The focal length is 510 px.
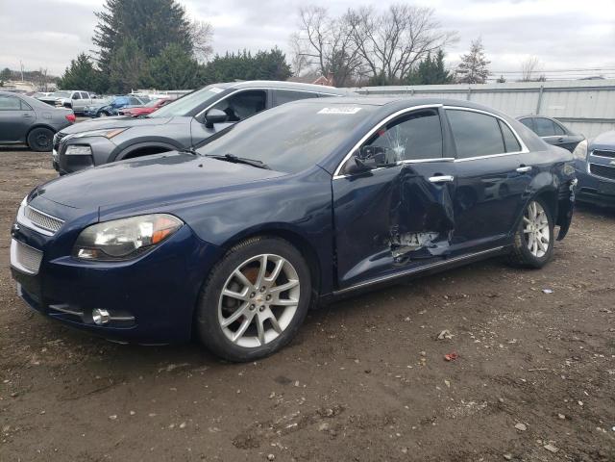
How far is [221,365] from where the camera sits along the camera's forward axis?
3039 millimetres

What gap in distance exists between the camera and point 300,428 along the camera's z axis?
2506 millimetres

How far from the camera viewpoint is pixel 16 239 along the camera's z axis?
3033 millimetres

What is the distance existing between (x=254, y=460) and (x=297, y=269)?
1.19 m

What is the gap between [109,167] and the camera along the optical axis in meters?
3.56

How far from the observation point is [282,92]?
7.18 metres

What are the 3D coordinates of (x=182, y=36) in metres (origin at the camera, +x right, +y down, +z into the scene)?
(-15.86, -24.62, 64.38)

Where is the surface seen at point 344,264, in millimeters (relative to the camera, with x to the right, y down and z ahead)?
(247, 222, 3402)

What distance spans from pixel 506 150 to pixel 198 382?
11.2 feet

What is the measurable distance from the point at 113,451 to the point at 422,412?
1529 mm

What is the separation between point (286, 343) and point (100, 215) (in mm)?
1366

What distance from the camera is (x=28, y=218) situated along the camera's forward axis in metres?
3.01

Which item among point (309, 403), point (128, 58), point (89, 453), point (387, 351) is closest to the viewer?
point (89, 453)

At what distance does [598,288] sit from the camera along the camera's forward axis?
4.67 m

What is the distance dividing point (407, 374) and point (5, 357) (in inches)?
94.3

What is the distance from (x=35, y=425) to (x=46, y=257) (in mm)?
837

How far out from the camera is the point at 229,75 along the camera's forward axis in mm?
52125

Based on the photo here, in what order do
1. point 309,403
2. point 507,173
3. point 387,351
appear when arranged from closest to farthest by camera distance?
point 309,403 → point 387,351 → point 507,173

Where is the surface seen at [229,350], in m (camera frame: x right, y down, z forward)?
(-0.46, 0.70, 2.96)

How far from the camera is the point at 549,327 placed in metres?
3.78

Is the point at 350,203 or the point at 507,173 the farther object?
the point at 507,173

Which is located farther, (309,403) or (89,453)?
(309,403)

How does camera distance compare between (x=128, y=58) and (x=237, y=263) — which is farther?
(x=128, y=58)
